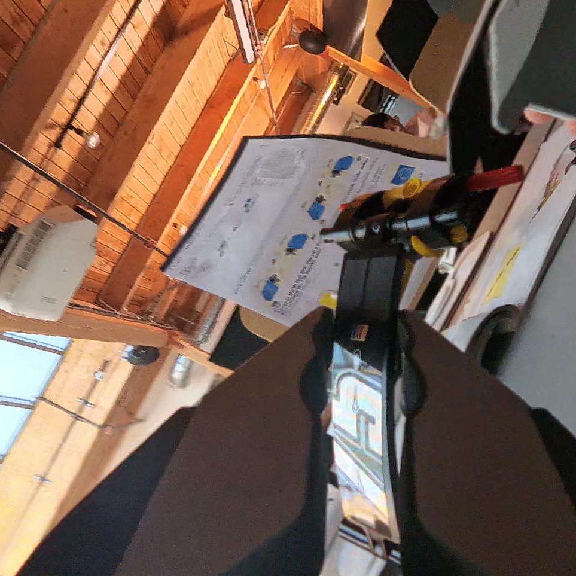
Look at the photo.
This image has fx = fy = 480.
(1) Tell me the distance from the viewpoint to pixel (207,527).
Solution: 6.9 cm
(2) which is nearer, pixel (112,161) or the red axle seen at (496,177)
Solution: the red axle seen at (496,177)
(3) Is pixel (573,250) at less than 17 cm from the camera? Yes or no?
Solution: no
